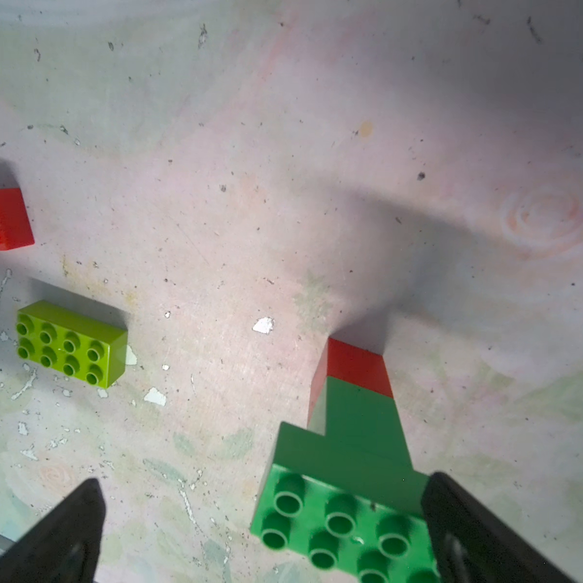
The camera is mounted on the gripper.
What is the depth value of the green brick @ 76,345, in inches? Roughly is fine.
8 in

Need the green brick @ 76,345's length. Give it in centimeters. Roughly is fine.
7 cm

